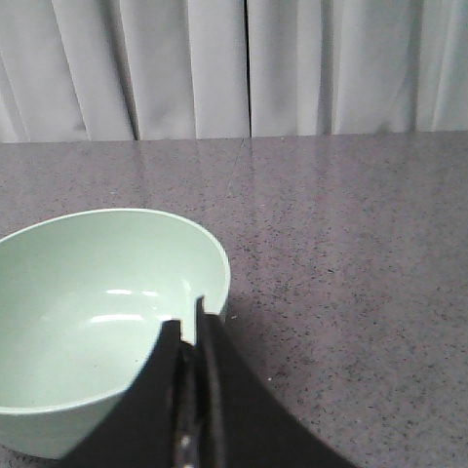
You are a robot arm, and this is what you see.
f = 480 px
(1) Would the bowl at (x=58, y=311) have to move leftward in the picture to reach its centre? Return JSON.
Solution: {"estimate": "no"}
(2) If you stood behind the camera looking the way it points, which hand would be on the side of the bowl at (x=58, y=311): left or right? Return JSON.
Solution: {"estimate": "left"}
